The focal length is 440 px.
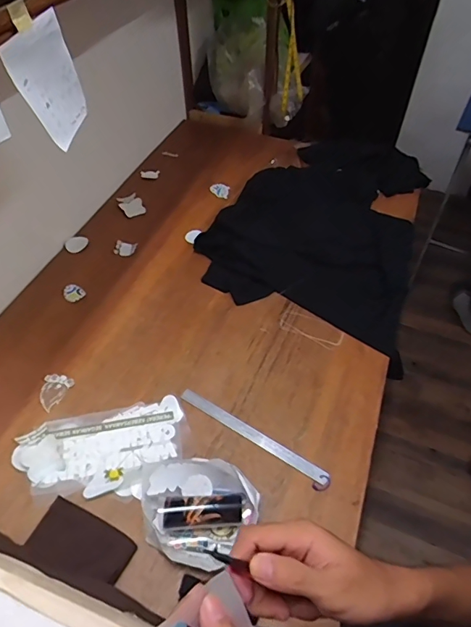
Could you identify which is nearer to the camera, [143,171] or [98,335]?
[98,335]

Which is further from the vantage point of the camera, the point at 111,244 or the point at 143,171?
the point at 143,171

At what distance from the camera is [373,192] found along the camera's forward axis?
1.41 metres

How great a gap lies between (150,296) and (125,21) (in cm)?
82.1

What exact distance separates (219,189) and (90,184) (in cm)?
39.5

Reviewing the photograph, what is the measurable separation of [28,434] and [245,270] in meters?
0.65

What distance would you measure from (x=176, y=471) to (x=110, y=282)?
55.0 cm

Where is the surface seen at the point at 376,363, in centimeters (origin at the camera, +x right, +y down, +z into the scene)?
(32.2, 11.3, 100.8)

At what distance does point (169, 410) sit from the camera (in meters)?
0.91

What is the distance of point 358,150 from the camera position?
4.933 feet

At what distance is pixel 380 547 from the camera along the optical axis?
1504 mm

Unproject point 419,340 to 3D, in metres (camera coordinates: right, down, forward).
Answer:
(0.864, 0.127, 2.067)

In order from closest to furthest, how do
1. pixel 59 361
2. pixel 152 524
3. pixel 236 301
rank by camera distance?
1. pixel 152 524
2. pixel 59 361
3. pixel 236 301

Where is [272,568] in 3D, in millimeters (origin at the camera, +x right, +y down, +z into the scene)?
(24, 167, 291)

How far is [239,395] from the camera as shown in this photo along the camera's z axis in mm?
939

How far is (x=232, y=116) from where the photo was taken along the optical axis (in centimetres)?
166.1

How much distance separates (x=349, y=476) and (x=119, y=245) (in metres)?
0.82

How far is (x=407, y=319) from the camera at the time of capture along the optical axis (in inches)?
84.09

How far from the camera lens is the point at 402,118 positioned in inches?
96.51

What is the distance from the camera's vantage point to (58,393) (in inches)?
37.18

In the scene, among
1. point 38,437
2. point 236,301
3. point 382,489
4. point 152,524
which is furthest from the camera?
point 382,489

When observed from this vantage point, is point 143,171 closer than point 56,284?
No

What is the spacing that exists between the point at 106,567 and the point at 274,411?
0.41 m
